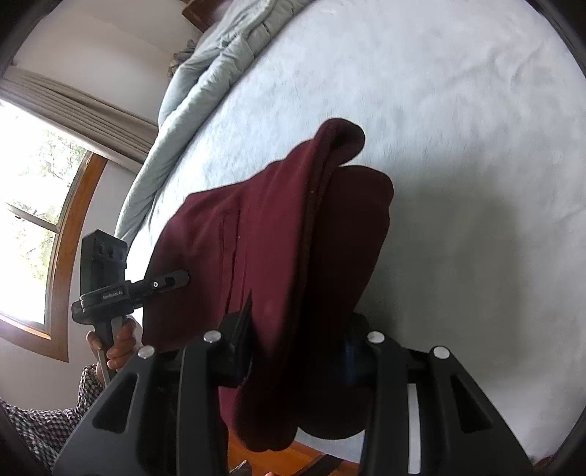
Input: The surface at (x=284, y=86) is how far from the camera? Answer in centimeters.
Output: 46.9 cm.
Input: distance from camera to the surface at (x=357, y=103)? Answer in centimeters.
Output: 28.3 cm.
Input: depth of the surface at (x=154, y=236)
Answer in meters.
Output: 0.641 m.
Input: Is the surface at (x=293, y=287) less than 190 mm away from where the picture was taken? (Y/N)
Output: Y.
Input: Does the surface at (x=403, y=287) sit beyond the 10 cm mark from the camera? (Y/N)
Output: Y.
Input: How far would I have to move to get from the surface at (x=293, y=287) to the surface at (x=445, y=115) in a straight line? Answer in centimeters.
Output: 25.3 cm.
